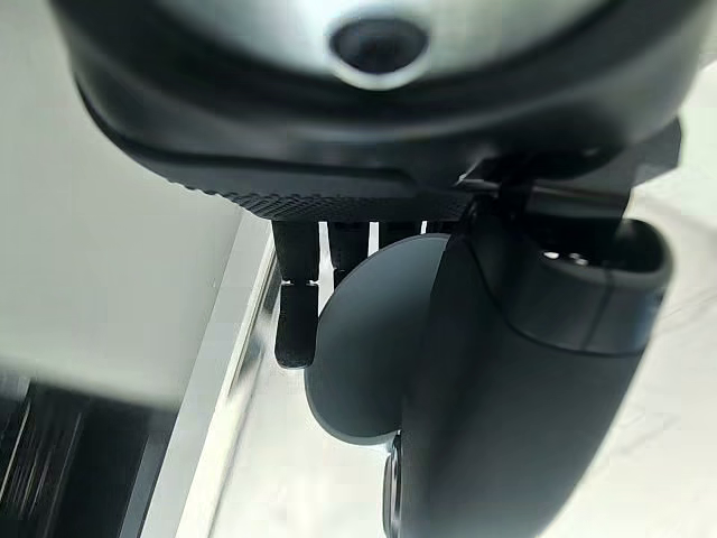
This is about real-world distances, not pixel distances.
**So how far is the point at (119,299) from the point at (64,350)?**
Straight line: 9.1cm.

**So how far is the point at (547,504) from the point at (285,35)?**
Straight line: 10.3cm.

**So how far is the point at (336,318) from the point at (602,432)?**
Straight line: 9.1cm.

**Along the viewing direction, how far away is the point at (64,350)?**
41.8cm.

**How far from the camera would you say the point at (547,504) is?**
I'd say 7.7cm.

**How far is the point at (285,35) from me, looking through this camera?**
It's about 4.6cm away.

**Checking: how far is the point at (602,432) from my camera right now?**
6.8cm.

**If I'm looking through this camera, how far away is the point at (549,161)?**
5.8cm or so.

